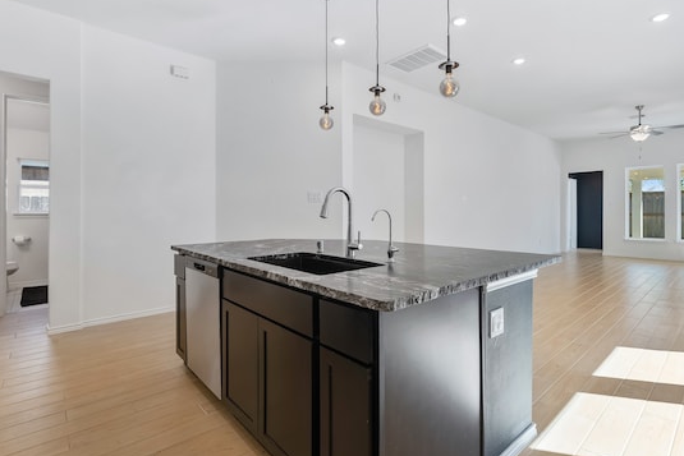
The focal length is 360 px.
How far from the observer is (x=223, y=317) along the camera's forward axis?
2.06 meters

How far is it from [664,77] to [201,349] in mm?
6413

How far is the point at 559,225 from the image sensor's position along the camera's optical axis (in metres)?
9.35

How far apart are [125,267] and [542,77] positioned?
5.72 m

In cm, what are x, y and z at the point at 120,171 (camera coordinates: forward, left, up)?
(394, 231, 60)

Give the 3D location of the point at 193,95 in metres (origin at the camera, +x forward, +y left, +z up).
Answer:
(4.35, 1.75, 1.59)

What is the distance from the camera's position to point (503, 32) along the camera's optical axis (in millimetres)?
3529

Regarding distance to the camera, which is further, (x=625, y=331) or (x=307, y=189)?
(x=307, y=189)

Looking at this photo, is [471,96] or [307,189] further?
[471,96]

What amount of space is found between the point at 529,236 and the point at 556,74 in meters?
4.30

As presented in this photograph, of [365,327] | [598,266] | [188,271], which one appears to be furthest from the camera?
[598,266]

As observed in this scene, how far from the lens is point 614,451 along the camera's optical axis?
1688 millimetres

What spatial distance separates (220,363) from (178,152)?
2964 mm

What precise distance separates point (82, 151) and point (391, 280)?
3.75 metres

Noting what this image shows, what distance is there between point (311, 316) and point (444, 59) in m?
3.70

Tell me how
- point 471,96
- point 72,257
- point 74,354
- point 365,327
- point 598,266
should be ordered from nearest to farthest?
point 365,327 → point 74,354 → point 72,257 → point 471,96 → point 598,266

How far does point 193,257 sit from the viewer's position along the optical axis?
7.77ft

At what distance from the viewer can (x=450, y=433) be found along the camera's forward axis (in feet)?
4.50

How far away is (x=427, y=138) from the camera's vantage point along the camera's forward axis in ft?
18.1

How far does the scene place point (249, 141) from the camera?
4455mm

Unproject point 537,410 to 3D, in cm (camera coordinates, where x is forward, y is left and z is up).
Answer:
(206, -114, -106)

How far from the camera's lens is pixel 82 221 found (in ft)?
12.3
